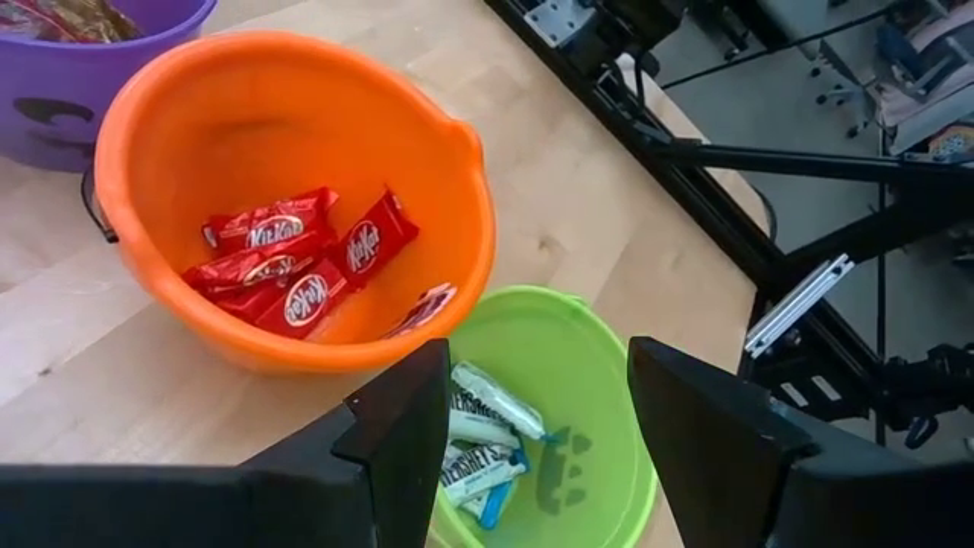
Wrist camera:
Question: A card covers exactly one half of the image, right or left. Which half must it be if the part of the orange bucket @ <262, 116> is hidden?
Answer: Left.

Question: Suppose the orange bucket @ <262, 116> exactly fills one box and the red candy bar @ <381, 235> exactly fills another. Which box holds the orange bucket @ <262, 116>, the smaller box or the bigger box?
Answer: The bigger box.

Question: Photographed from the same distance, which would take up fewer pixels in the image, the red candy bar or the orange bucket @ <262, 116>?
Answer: The red candy bar.

